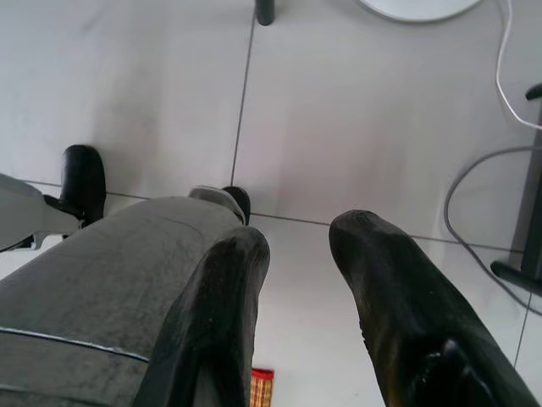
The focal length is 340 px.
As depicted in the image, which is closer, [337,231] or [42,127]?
[337,231]

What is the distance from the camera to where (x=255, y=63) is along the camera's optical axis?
0.588 meters

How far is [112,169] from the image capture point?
1.996ft

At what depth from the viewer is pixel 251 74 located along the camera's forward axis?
0.590 meters

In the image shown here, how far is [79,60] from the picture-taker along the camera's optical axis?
588 millimetres

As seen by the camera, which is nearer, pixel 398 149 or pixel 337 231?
pixel 337 231

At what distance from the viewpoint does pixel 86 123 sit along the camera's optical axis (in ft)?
1.967

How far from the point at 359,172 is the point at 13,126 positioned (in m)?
0.618

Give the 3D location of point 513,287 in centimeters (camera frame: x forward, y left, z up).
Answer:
(60.1, -42.7, -15.6)

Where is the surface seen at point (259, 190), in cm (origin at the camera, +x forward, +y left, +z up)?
(61.1, 2.1, 1.6)

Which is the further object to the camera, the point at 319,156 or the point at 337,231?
the point at 319,156

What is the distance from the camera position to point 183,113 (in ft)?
1.950

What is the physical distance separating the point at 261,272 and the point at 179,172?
1.791 ft

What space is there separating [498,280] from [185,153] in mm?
594

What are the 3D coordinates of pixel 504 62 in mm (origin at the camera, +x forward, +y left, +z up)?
(583, -398, 233)

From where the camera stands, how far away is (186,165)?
1.980 feet

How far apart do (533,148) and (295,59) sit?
0.441m

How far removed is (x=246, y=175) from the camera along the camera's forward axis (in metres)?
0.610

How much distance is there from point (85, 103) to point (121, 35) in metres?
0.132

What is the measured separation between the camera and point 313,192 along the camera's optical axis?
1.996ft

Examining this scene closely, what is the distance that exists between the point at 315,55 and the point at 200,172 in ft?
0.930
